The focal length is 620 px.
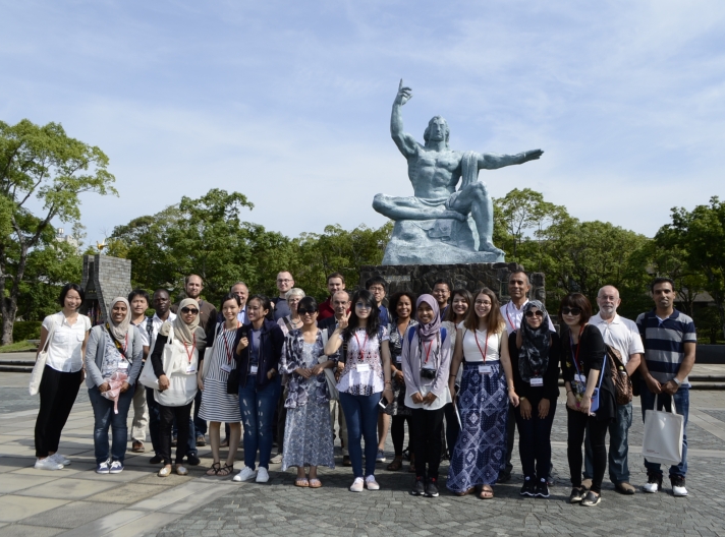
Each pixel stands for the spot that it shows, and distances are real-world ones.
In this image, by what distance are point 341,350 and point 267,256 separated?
23817 millimetres

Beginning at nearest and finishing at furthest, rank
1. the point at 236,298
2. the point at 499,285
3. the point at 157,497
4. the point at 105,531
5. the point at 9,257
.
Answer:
the point at 105,531 → the point at 157,497 → the point at 236,298 → the point at 499,285 → the point at 9,257

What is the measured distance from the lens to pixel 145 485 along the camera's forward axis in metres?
4.55

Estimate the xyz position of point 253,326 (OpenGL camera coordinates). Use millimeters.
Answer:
(-859, -460, -4902)

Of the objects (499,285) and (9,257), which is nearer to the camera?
(499,285)

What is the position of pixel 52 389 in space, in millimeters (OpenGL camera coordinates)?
(-2533, -986, -5112)

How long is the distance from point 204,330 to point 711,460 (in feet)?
15.3

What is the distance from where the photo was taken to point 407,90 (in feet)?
37.0

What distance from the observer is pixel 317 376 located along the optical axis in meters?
4.69

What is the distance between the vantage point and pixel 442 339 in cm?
449

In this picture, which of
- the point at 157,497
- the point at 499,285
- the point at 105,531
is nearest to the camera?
the point at 105,531

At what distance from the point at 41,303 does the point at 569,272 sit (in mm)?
24874

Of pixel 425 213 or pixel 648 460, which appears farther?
pixel 425 213

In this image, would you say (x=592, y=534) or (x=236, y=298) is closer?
(x=592, y=534)

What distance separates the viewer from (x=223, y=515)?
383cm

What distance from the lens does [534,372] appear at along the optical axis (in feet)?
14.0

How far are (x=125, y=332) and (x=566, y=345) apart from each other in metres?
3.49

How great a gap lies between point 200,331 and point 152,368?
53cm

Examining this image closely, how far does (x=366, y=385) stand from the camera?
177 inches

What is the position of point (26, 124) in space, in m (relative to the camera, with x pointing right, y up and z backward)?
(-13.41, 5.76, -24.96)

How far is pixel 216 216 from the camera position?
2847 cm

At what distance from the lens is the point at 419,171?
11633 mm

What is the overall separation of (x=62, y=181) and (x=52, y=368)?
23.1 metres
